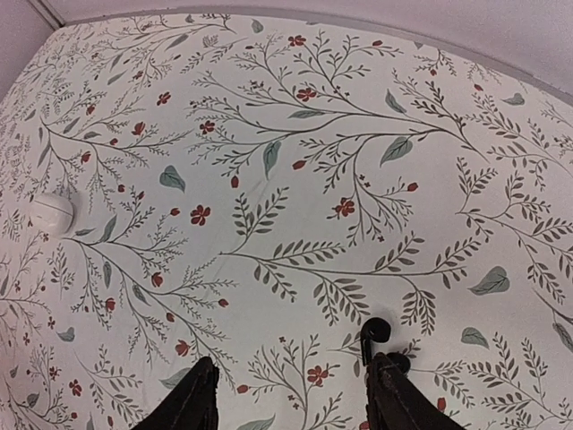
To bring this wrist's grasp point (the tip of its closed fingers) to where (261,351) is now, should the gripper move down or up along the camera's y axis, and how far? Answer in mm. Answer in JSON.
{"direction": "down", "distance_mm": 38}

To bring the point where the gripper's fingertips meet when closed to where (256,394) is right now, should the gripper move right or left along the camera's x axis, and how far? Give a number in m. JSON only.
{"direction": "left", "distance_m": 0.022}

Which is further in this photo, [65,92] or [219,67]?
[65,92]

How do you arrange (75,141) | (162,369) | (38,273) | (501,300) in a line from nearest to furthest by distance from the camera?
(501,300), (162,369), (38,273), (75,141)

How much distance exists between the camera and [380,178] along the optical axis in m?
0.209

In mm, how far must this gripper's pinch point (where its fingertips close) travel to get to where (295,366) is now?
97

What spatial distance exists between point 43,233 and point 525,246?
17.43 inches

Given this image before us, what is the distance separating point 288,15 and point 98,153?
0.834 ft

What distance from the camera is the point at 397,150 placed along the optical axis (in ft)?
0.701

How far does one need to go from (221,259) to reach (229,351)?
2.55 inches

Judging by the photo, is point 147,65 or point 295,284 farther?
point 147,65

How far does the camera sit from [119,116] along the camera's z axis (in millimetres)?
285

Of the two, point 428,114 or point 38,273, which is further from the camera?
point 38,273

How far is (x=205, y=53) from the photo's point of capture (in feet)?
0.951

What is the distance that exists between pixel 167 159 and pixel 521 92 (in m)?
0.330

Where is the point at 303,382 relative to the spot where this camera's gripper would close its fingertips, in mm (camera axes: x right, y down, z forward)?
(9, 55, 81)

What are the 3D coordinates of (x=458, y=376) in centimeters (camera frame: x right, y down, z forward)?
(11.0, 10.5, 15.6)

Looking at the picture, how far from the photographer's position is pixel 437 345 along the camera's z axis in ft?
0.544

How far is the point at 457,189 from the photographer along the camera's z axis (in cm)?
19.6

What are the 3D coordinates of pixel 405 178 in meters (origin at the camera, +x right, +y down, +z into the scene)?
(0.084, -0.024, 0.205)

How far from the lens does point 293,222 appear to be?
21.0cm

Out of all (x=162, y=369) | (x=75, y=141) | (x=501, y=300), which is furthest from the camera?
(x=75, y=141)

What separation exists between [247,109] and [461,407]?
0.917ft

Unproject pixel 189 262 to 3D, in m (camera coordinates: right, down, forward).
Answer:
(-0.072, 0.037, 0.215)

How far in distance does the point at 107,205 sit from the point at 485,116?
13.40 inches

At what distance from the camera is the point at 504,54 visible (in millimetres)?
222

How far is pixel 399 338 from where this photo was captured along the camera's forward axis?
0.172 meters
